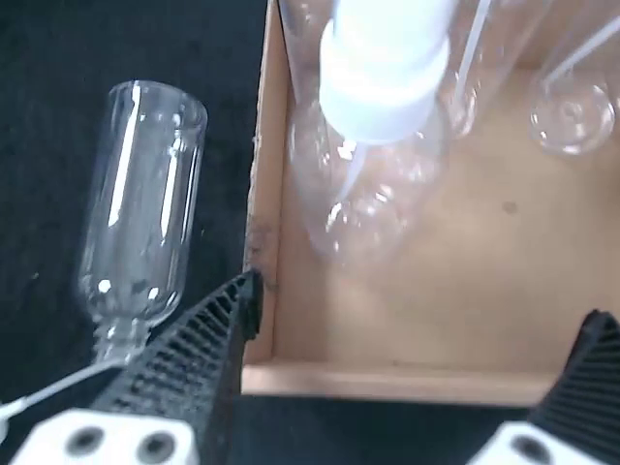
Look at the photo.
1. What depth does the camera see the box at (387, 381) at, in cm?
12.5 cm
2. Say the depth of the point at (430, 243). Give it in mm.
182 mm
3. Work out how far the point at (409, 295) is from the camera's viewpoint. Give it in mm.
177 mm
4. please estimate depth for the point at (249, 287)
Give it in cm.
11.8 cm
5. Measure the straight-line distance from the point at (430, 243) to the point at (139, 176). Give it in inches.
4.7 in
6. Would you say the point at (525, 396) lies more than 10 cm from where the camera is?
Yep
